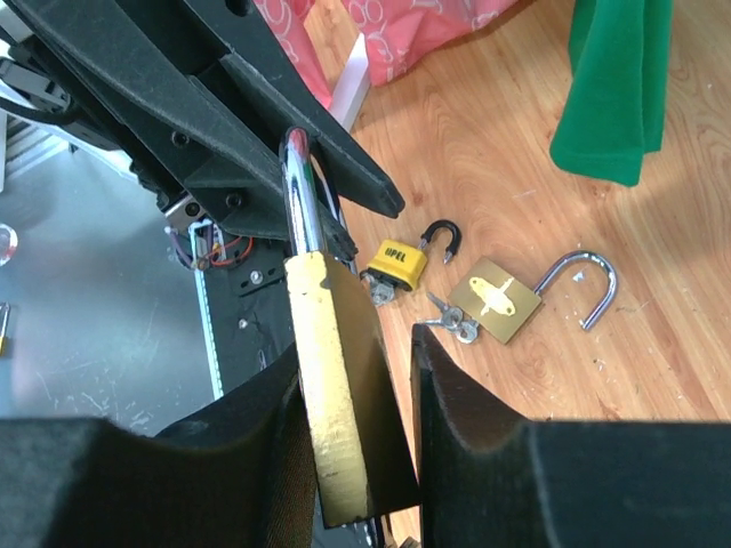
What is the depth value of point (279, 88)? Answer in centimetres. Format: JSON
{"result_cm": 15.0}
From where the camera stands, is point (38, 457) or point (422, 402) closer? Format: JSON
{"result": "point (38, 457)"}
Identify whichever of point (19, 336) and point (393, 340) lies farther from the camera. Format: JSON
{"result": "point (19, 336)"}
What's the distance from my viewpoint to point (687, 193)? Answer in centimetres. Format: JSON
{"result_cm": 39.7}
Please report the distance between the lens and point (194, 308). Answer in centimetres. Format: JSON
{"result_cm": 56.3}
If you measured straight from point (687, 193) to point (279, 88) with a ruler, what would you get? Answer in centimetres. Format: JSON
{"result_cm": 38.7}
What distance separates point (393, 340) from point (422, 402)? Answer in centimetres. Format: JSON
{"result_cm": 37.8}
